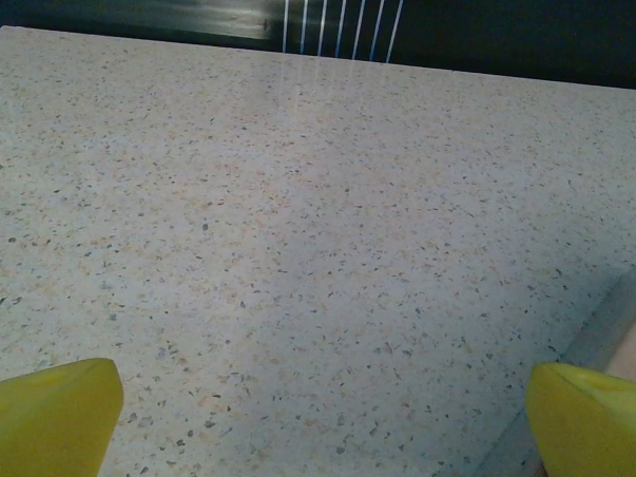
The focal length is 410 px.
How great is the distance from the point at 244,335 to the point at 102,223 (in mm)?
109

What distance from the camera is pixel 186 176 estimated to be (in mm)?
264

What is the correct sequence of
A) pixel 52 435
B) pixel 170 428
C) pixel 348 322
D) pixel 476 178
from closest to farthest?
pixel 52 435 → pixel 170 428 → pixel 348 322 → pixel 476 178

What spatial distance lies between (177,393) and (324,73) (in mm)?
317

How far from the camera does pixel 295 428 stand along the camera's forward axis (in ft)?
0.549

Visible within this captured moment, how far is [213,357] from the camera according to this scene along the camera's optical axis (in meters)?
0.184

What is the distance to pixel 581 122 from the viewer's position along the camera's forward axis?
38.1cm

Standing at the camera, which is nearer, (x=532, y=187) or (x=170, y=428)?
(x=170, y=428)

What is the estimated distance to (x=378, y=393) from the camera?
18.1 cm

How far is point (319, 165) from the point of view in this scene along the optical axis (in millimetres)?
289

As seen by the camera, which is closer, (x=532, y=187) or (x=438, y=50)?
(x=532, y=187)

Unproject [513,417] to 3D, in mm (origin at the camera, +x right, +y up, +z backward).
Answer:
(86, -79, -181)

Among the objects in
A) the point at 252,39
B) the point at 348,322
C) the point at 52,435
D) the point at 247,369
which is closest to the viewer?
the point at 52,435

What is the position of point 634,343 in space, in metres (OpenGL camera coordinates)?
(0.092, -0.030, -0.118)

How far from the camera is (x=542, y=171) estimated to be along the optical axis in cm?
31.7

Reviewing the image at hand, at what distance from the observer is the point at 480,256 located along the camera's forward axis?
0.246 m

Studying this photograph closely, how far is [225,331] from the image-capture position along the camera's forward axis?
0.634 feet

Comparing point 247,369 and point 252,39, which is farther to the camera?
point 252,39

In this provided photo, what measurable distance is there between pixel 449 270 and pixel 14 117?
31.5cm

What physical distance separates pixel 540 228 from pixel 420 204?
3.19 inches

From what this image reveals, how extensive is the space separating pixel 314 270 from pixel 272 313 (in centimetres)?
3.5

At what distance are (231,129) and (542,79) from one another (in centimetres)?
36.5

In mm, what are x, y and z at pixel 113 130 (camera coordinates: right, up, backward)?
(-147, 77, -291)
